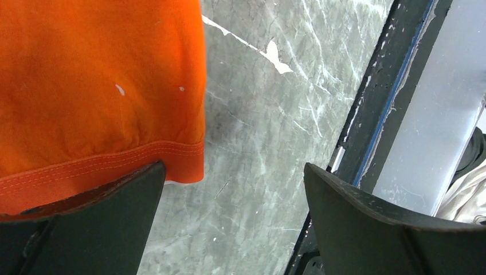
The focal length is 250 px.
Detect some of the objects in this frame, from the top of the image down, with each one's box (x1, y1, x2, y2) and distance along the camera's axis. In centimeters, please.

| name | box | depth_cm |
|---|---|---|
| black fabric | [451, 127, 486, 185] | 72.8 |
| white fabric | [436, 160, 486, 223] | 83.2 |

